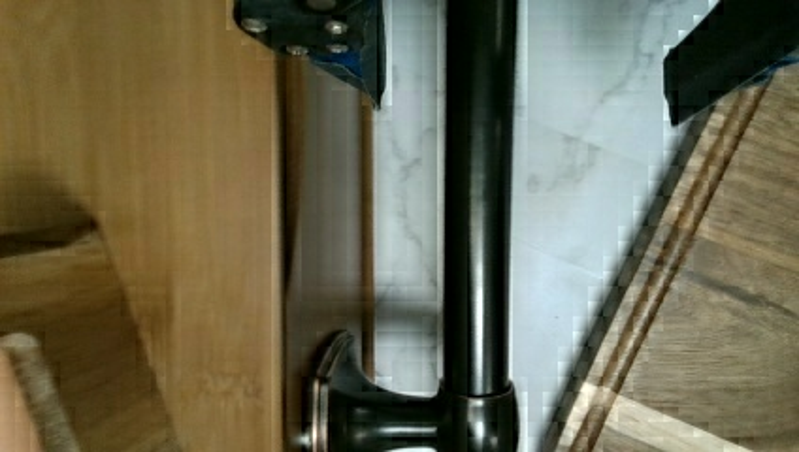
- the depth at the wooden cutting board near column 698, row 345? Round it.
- 24 centimetres
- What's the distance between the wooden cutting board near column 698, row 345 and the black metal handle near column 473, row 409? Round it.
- 11 centimetres
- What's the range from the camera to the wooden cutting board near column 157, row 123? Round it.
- 14 centimetres
